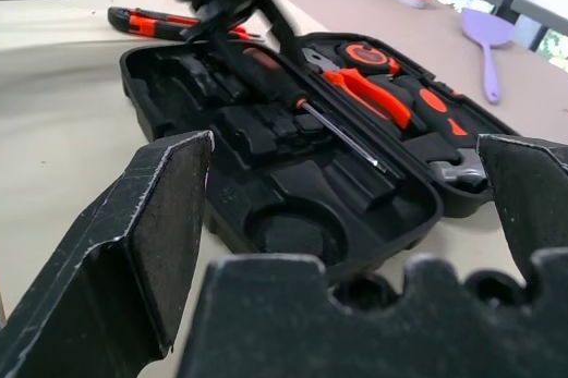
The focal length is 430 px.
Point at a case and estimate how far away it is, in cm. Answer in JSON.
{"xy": [290, 190], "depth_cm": 26.4}
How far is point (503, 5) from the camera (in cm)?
84.4
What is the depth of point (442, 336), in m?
0.043
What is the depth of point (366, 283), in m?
0.053
